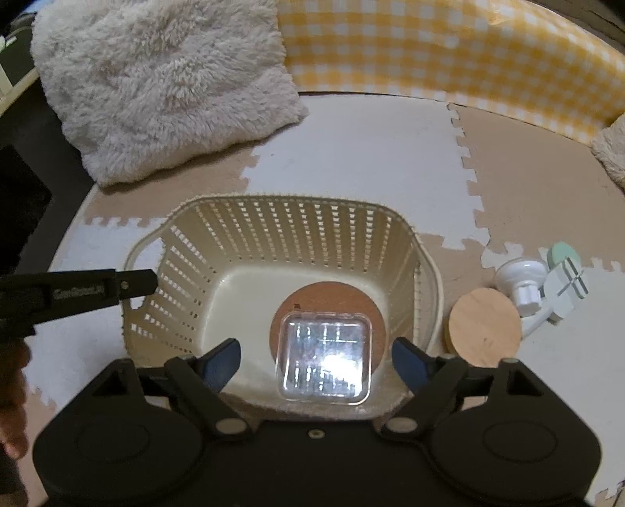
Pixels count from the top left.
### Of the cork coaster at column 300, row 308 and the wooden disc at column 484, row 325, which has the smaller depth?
wooden disc

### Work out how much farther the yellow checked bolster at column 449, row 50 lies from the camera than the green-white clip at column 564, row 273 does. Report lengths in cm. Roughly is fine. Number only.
9

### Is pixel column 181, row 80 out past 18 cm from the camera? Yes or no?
Yes.

